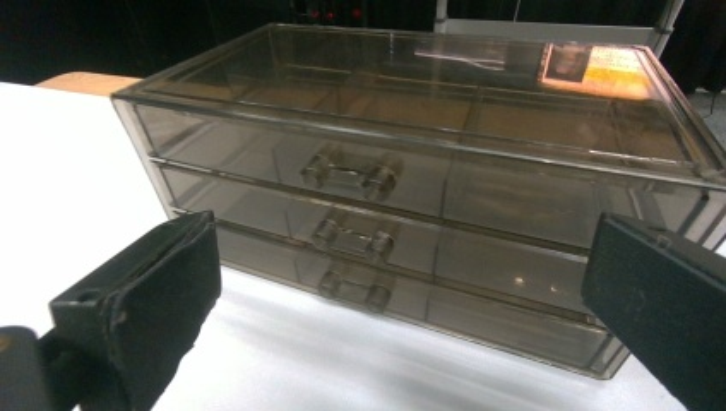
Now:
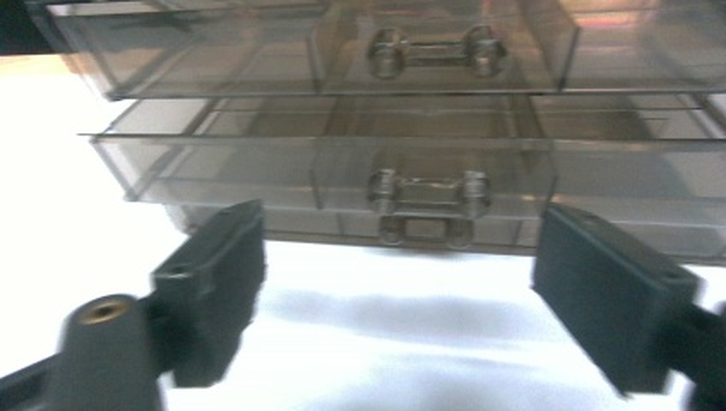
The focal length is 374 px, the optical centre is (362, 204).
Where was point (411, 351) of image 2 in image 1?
[316, 383]
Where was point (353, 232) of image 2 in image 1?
[305, 281]
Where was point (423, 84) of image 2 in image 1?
[343, 195]
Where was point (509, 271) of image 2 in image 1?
[414, 338]
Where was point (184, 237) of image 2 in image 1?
hidden
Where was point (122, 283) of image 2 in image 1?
hidden
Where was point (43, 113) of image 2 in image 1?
[120, 134]
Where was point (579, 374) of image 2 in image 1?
out of view
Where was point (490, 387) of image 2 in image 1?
out of view
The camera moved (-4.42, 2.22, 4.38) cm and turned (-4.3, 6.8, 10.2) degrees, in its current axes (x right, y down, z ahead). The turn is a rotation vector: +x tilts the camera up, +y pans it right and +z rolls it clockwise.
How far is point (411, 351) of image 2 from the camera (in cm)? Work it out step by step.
In image 1: (316, 383)
Lens distortion: small
Corrected for the turn = (316, 383) rotated by (4.3, -6.8, -10.2) degrees = (302, 361)
Shift in x = 302 - 411 = -109 px
Pixels from centre = 302 - 362 = -60 px
Depth = (focal length * move right - pixels from centre * move ahead) / shift = (374 * (-4.42) - (-60) * 4.38) / (-109) = (-1653.08 - (-262.8)) / (-109) = -1390.28 / (-109) = 12.8 cm
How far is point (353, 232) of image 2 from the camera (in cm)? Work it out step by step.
In image 1: (305, 281)
Lens distortion: small
Corrected for the turn = (305, 281) rotated by (4.3, -6.8, -10.2) degrees = (272, 267)
Shift in x = 272 - 353 = -81 px
Pixels from centre = 272 - 362 = -90 px
Depth = (focal length * move right - pixels from centre * move ahead) / shift = (374 * (-4.42) - (-90) * 4.38) / (-81) = (-1653.08 - (-394.2)) / (-81) = -1258.88 / (-81) = 15.5 cm
